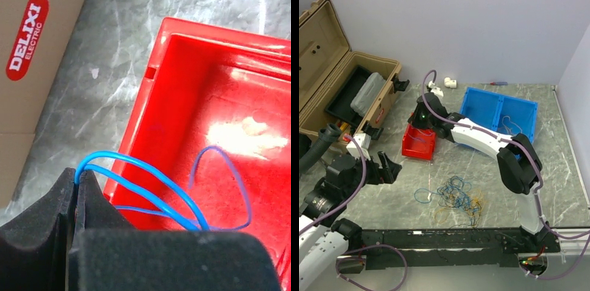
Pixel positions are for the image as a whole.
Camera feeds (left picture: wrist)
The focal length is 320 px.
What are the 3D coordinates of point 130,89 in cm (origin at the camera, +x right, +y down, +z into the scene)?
(-1.5, -5.2, 29.5)

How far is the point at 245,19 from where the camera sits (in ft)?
0.822

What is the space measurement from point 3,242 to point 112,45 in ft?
0.945

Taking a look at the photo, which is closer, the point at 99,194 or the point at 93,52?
the point at 99,194

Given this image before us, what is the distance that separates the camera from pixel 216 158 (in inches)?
10.27

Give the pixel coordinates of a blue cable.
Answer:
(147, 194)

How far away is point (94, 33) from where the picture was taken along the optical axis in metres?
0.311

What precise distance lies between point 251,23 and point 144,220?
17.3cm

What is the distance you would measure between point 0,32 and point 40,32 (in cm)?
4.5

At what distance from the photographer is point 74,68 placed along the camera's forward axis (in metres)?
0.324

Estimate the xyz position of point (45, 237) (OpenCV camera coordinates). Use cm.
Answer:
(-2.1, 2.0, 6.5)

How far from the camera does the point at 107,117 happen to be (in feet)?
1.010

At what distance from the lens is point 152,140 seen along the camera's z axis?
22.4cm

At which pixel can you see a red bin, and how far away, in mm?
(185, 125), 263 mm

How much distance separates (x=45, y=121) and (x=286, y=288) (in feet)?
0.883

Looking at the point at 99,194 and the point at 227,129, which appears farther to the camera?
the point at 227,129

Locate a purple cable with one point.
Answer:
(240, 182)

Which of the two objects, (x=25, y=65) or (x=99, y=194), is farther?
(x=25, y=65)

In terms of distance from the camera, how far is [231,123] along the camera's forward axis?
255mm

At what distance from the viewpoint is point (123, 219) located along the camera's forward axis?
0.085 metres
